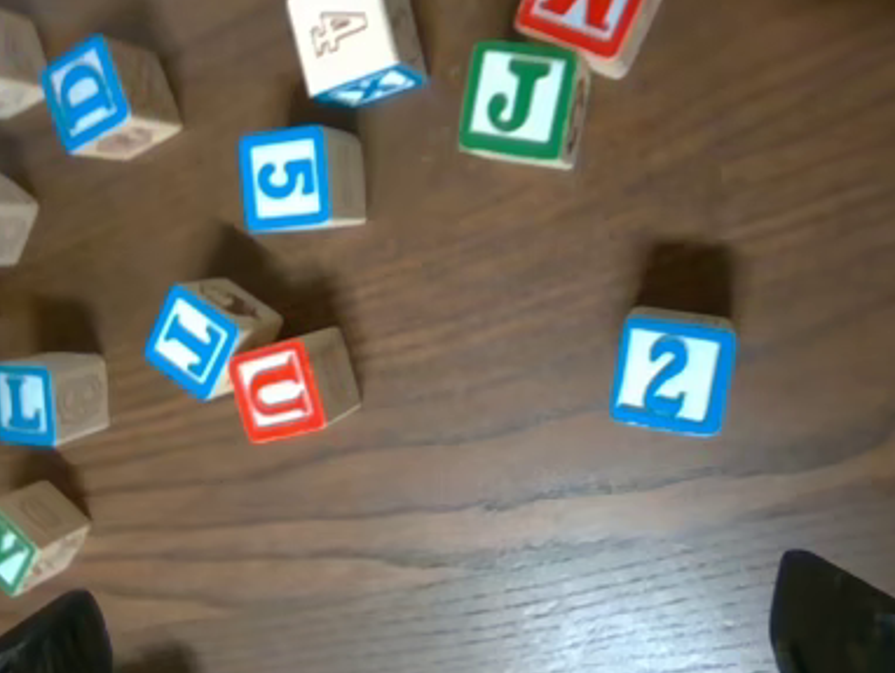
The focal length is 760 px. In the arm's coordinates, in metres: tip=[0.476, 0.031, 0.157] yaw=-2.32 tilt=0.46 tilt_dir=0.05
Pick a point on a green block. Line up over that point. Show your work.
Green block: at (528, 78)
Where the gripper would land: (585, 411)
Error right in the picture ≈ -0.014 m
Error up in the picture ≈ 0.097 m
Picture right, in the arm's axes = (cos(yaw), sin(yaw)) = (cos(-2.32), sin(-2.32)) = (-0.681, -0.732)
Picture up, in the arm's axes = (-sin(yaw), cos(yaw)) = (0.732, -0.681)
Move = error right × picture right + error up × picture up = -0.014 × (-0.681, -0.732) + 0.097 × (0.732, -0.681) = (0.081, -0.056) m
New position = tip + move = (0.476, 0.031) + (0.081, -0.056) = (0.557, -0.025) m
Distance to move = √(0.081² + (-0.056)²) = 0.098 m
Lined up before the move (within 0.02 m)? 0.098 ≥ 0.02, so no
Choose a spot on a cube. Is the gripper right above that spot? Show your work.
Cube: at (352, 10)
Where the gripper would land: (585, 411)
Error right in the picture ≈ -0.065 m
Error up in the picture ≈ 0.120 m
Picture right, in the arm's axes = (cos(yaw), sin(yaw)) = (cos(-2.32), sin(-2.32)) = (-0.681, -0.732)
Picture up, in the arm's axes = (-sin(yaw), cos(yaw)) = (0.732, -0.681)
Move = error right × picture right + error up × picture up = -0.065 × (-0.681, -0.732) + 0.120 × (0.732, -0.681) = (0.132, -0.034) m
New position = tip + move = (0.476, 0.031) + (0.132, -0.034) = (0.608, -0.003) m
Distance to move = √(0.132² + (-0.034)²) = 0.136 m
Lined up (within 0.02 m)? 0.136 ≥ 0.02, so no
